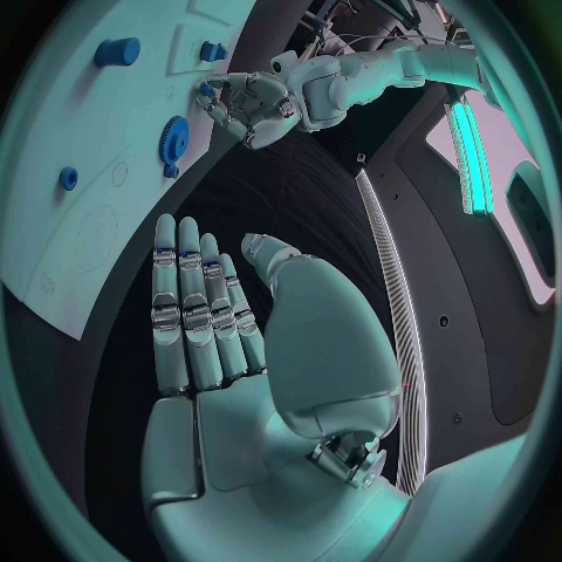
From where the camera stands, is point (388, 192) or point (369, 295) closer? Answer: point (369, 295)
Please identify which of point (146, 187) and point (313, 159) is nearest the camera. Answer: point (146, 187)
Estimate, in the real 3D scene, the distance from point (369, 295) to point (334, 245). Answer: 0.53 metres
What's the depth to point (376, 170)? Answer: 2.22 metres
